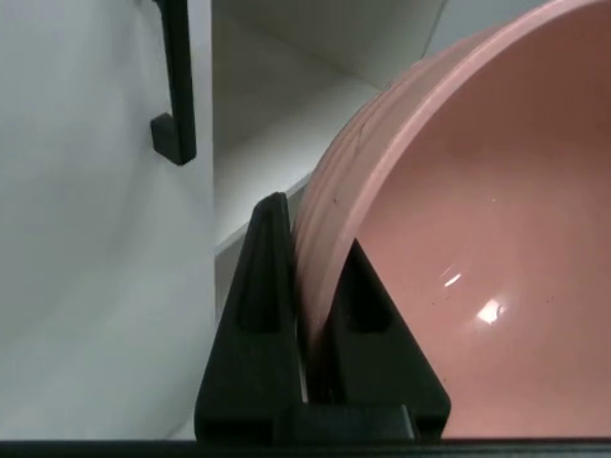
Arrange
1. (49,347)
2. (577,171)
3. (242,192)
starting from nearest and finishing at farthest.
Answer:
1. (577,171)
2. (49,347)
3. (242,192)

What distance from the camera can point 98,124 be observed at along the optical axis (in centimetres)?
16.0

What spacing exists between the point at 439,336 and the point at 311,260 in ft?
0.349

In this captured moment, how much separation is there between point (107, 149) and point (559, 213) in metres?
0.180

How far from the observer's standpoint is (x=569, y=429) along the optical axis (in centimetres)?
16.3

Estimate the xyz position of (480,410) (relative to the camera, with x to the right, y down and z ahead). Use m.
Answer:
(0.068, 0.071, 0.169)

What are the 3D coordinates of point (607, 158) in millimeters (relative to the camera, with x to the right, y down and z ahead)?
(101, -24, 151)

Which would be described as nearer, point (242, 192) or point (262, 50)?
point (242, 192)

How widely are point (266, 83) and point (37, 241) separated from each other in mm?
454

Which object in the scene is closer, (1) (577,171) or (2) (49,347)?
(1) (577,171)

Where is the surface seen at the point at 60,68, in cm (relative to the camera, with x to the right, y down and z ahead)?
(-8.3, -5.4, 13.6)

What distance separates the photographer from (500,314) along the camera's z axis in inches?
7.06

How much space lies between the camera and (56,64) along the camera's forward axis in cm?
13.4

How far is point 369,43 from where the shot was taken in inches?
22.23

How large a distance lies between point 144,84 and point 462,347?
168 mm

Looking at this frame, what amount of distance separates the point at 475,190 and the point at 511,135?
2.4 centimetres

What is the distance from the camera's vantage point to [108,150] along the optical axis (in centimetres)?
17.1

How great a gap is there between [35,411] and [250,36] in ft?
1.878

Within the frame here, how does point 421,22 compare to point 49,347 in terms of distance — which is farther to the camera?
point 421,22

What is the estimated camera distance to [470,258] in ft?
0.573

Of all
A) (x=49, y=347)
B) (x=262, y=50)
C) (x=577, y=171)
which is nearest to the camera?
(x=577, y=171)

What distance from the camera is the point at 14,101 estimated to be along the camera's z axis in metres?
0.130

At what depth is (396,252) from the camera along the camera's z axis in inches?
6.34
